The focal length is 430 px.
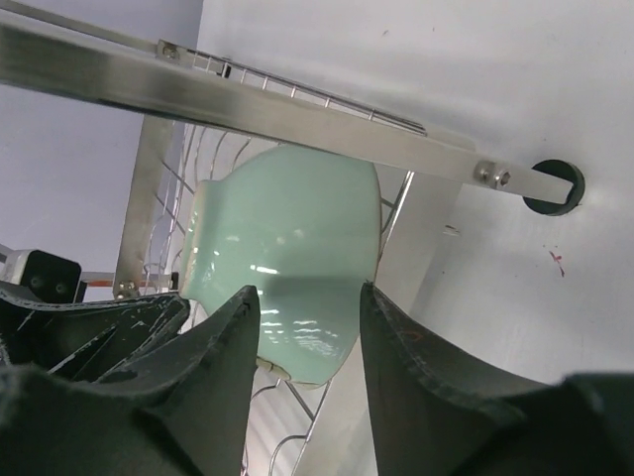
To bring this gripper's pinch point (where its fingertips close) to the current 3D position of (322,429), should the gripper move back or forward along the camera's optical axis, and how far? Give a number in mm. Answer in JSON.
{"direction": "forward", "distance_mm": 39}

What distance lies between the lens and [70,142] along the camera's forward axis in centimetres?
53.5

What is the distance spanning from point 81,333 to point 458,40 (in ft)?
0.78

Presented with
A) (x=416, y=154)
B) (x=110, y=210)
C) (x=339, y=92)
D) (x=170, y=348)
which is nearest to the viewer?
(x=170, y=348)

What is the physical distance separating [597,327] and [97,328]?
210 mm

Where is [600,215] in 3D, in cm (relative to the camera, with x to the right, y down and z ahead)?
(11.4, -0.9, 17.2)

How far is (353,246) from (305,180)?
3.2 cm

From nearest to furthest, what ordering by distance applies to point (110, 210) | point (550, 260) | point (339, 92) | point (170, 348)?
1. point (170, 348)
2. point (550, 260)
3. point (339, 92)
4. point (110, 210)

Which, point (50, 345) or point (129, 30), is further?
point (129, 30)

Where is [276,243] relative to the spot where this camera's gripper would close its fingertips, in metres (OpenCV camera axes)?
(-0.011, -0.015, 0.015)

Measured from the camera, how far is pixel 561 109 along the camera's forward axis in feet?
0.61

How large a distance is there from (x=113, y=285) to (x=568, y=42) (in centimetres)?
48.4

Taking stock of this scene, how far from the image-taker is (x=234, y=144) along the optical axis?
343mm

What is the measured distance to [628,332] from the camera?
0.16 metres

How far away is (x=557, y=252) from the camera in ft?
0.60

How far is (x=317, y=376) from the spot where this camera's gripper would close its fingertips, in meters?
0.05

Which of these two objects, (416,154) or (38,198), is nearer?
(416,154)

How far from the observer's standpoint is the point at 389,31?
272 mm

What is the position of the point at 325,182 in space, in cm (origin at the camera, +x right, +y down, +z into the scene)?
(0.3, -2.2, 16.6)

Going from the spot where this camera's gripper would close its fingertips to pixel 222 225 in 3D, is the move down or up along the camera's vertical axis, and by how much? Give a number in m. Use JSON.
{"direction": "up", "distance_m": 0.022}

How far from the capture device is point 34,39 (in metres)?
0.07

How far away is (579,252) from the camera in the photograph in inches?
6.98

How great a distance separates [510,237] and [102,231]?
21.68 inches

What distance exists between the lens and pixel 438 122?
237mm

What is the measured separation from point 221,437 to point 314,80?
0.30 metres

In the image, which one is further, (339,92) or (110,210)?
(110,210)

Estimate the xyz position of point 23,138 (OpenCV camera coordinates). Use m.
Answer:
(-0.356, -0.121, 0.505)
